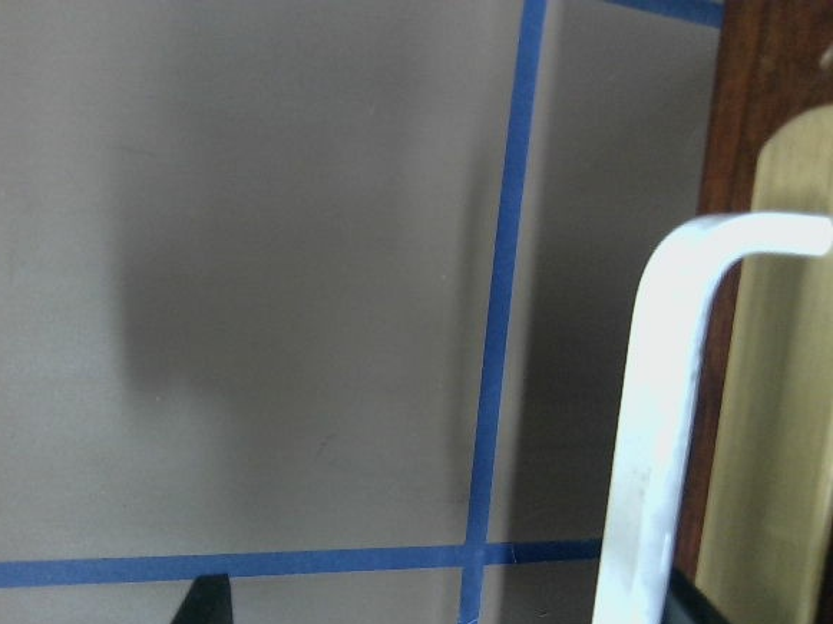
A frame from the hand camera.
Prompt: my fingertips and the silver drawer handle @ (661,432), less than 200 millimetres apart?
Response: Yes

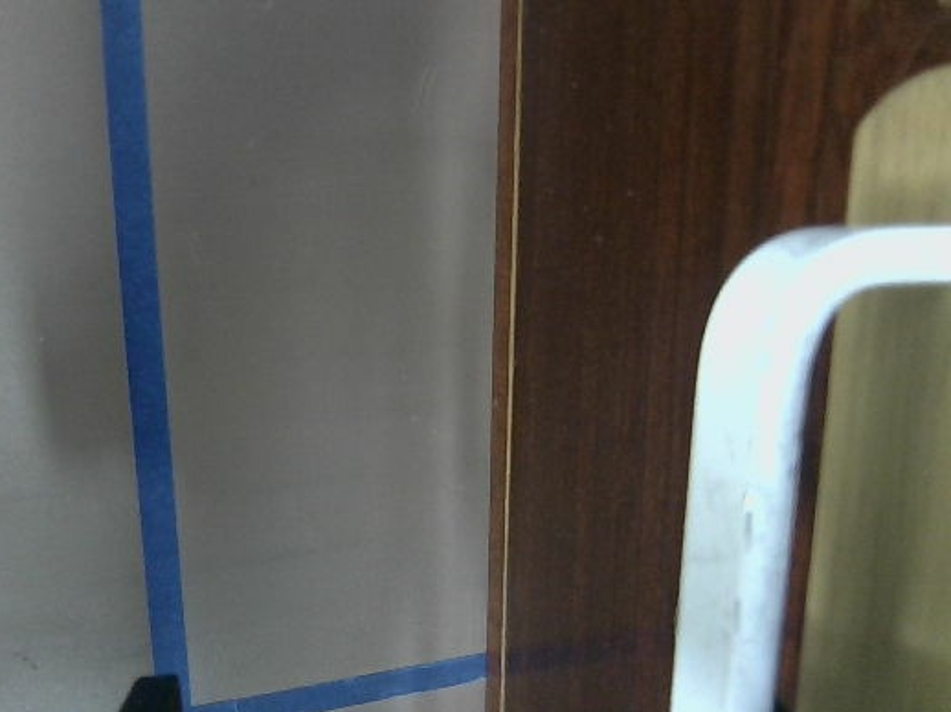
Prompt: my fingertips and the white U-shaped handle @ (738,492), less than 100 millimetres apart?
Response: Yes

